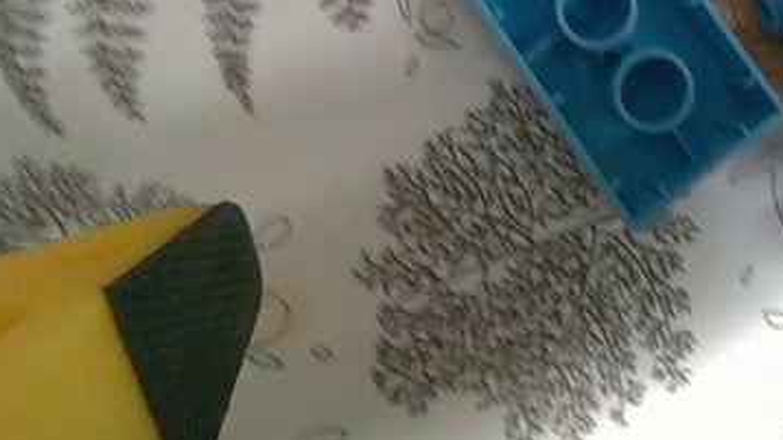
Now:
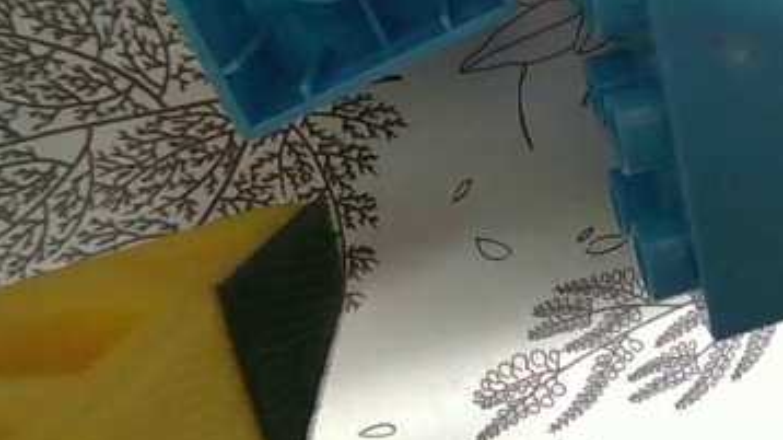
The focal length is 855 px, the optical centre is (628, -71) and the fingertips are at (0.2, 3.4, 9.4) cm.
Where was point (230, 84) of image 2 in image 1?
[617, 195]
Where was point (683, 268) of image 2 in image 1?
out of view
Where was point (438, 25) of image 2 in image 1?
[739, 132]
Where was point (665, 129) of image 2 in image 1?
out of view
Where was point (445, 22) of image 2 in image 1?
[743, 130]
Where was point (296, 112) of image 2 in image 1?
[658, 210]
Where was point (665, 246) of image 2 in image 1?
out of view
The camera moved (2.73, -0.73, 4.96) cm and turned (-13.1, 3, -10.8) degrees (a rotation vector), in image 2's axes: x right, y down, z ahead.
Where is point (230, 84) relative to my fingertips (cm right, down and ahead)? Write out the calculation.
Match in image 1: (617, 195)
Lens distortion: small
With the camera's turn undone = (617, 195) rotated by (13.1, -3, 10.8) degrees = (544, -17)
Shift in x = 544 - 230 = 314 px
Pixels from centre = 544 - 628 = -84 px
Depth = (focal length * move right - pixels from centre * move ahead) / shift = (855 * 2.73 - (-84) * 4.96) / 314 = (2334.15 - (-416.64)) / 314 = 2750.79 / 314 = 8.8 cm
Right of the camera = (x - centre x) * depth / focal length = (230 - 628) * 8.8 / 855 = -4.1 cm
Down from the camera = (y - centre y) * depth / focal length = (84 - (-71)) * 8.8 / 855 = 1.6 cm
Offset = (right, down, depth) - fingertips = (-4.1, 1.6, 8.8) - (0.2, 3.4, 9.4) = (-4.3, -1.8, -0.6) cm
Is that point where the fingertips would close? no
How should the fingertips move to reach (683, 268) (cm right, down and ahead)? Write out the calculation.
Match in image 1: out of view, so can't triangulate
Depth: about 9.6 cm
Right of the camera = (x - centre x) * depth / focal length = (683 - 628) * 9.6 / 855 = 0.6 cm
Down from the camera = (y - centre y) * depth / focal length = (268 - (-71)) * 9.6 / 855 = 3.8 cm
Offset = (right, down, depth) - fingertips = (0.6, 3.8, 9.6) - (0.2, 3.4, 9.4) = (0.4, 0.4, 0.2) cm
Is that point where the fingertips would close? yes
